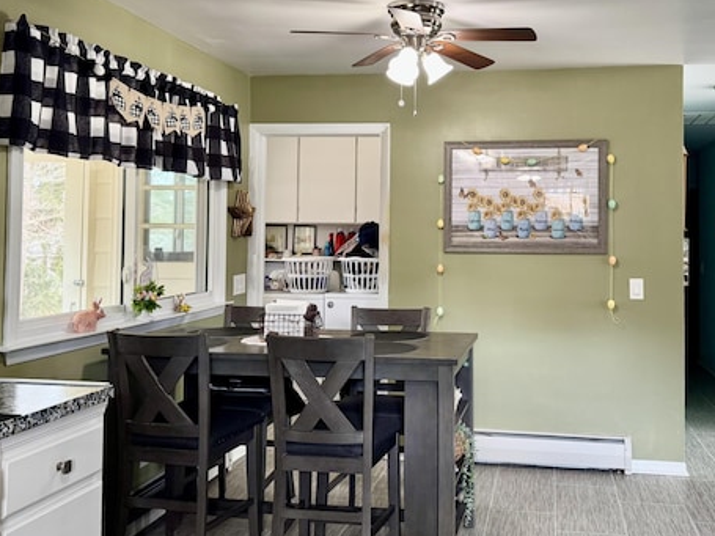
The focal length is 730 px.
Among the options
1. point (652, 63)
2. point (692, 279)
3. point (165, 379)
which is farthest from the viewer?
point (692, 279)

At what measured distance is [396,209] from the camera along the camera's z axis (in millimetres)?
4646

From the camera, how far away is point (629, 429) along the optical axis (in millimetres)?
4301

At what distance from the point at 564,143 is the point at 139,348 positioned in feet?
9.30

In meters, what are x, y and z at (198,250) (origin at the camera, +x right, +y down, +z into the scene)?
(-0.93, -0.10, 4.34)

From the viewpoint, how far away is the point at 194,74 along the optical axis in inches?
160

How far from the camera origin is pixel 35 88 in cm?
272

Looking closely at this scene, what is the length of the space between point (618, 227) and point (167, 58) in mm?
2733

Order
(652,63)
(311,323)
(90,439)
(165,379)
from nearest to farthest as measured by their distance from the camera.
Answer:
(90,439), (165,379), (311,323), (652,63)

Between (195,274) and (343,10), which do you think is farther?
(195,274)

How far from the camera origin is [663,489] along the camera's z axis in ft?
13.0

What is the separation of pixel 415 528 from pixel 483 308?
1897 millimetres

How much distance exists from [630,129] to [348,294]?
7.00 ft

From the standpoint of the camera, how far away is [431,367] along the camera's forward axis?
2.76 m

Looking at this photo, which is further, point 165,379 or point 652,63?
point 652,63

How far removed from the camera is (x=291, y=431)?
2.77m

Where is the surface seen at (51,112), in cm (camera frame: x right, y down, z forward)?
(-116, -59, 282)

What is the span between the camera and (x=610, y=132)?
4.33 m

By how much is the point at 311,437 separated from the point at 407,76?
5.11 ft

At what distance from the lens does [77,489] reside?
82.3 inches

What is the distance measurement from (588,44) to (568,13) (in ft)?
1.87

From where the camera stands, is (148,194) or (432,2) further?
(148,194)

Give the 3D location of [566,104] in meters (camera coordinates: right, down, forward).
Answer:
(1.29, -1.01, 4.39)
